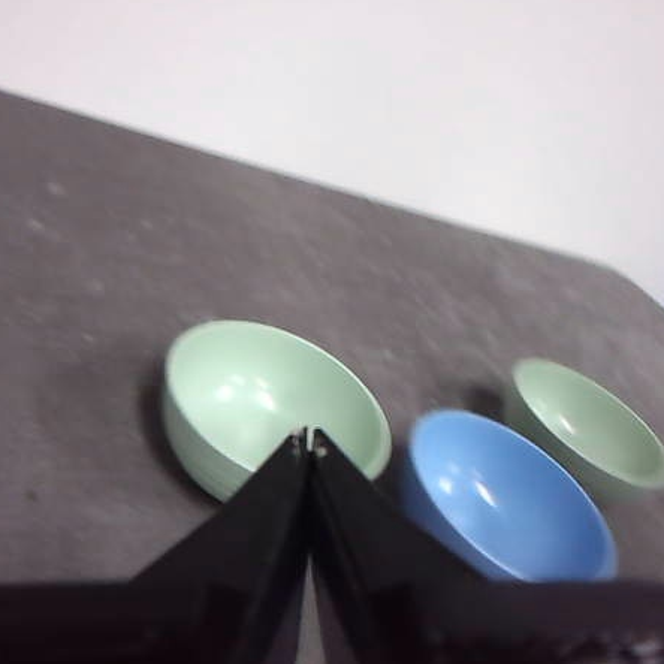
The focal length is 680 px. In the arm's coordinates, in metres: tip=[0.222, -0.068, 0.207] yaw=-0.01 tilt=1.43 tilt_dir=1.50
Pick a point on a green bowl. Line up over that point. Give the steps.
Green bowl: pixel (266, 404)
Where the gripper would land: below the picture
Gap right in the picture ~ 0.047 m
Gap up in the picture ~ 0.265 m
Picture right, in the arm's axes = (cos(yaw), sin(yaw)) = (cos(-0.01), sin(-0.01)) = (1.000, -0.010)
Picture up, in the arm's axes = (-sin(yaw), cos(yaw)) = (0.010, 1.000)
Move = gap right * picture right + gap up * picture up = 0.047 * (1.000, -0.010) + 0.265 * (0.010, 1.000) = (0.050, 0.265) m
Target = tip + move = (0.222, -0.068) + (0.050, 0.265) = (0.272, 0.197) m
Length of the move = sqrt(0.050**2 + 0.265**2) = 0.270 m
Already lined up (within 0.02 m)? 0.270 >= 0.02, so no
